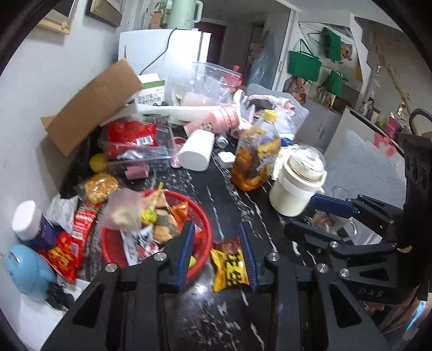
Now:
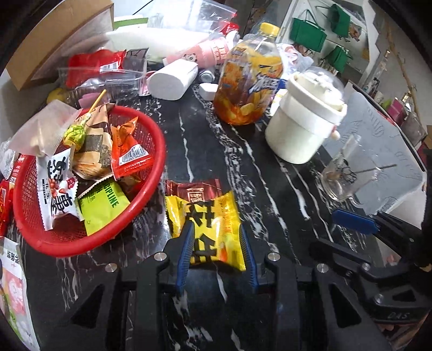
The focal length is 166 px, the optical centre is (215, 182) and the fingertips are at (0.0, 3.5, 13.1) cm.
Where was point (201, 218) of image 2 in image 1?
[232, 262]
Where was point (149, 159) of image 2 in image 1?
[201, 232]
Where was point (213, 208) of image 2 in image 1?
[239, 255]
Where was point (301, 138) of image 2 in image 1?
[293, 201]
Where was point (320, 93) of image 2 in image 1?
[305, 171]
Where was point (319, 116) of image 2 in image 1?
[303, 190]
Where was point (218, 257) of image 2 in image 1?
[242, 281]
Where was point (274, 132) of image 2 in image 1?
[275, 197]
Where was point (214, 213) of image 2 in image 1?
[239, 258]
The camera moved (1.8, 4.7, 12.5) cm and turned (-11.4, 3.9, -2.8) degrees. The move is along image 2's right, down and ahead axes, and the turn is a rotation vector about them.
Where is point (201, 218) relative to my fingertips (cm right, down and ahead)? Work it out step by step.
Match in image 1: (232, 262)
Lens distortion: too large to triangulate
Depth by eye ≈ 13.7 cm
Right of the camera = (x - centre x) · depth / focal length = (201 - 215) · 13.7 / 166 = -1.2 cm
Down from the camera = (y - centre y) · depth / focal length = (218 - 182) · 13.7 / 166 = 3.0 cm
Offset = (right, down, depth) - fingertips = (-1.2, 3.0, 13.7) - (0.0, 3.5, 13.1) = (-1.2, -0.5, 0.6) cm
Between the fingers? maybe
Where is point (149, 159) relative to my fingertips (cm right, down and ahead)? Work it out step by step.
Match in image 1: (201, 232)
Lens distortion: too large to triangulate
Depth by eye ≈ 13.7 cm
Right of the camera ≈ -5.8 cm
Down from the camera ≈ -2.1 cm
Offset = (right, down, depth) - fingertips = (-5.8, -2.1, 13.7) - (0.0, 3.5, 13.1) = (-5.8, -5.6, 0.6) cm
Between the fingers? no
